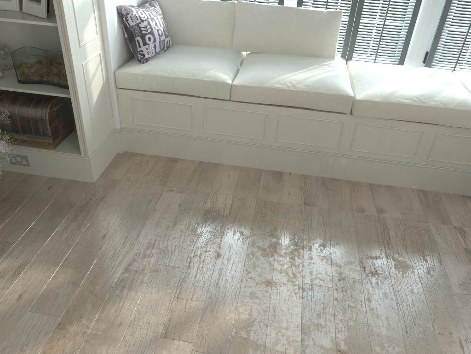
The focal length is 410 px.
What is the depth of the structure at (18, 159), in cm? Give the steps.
Edges: (9, 162), (30, 164)
Actual span ≈ 13.5 cm
Span in the image = √((30 - 9)² + (164 - 162)²) = 21 px
Depth = focal length × actual span / span in the image = 410 × 13.5 / 21 = 263.6 cm
